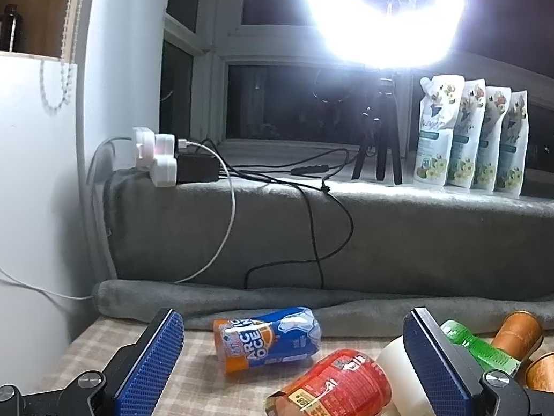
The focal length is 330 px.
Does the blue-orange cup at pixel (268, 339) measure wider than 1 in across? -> Yes.
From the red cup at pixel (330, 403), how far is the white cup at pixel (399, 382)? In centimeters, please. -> 9.6
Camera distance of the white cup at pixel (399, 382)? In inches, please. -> 11.7
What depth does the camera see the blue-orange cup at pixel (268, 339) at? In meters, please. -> 0.362
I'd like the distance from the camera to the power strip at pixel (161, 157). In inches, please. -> 17.1
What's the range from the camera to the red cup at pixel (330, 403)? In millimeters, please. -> 244
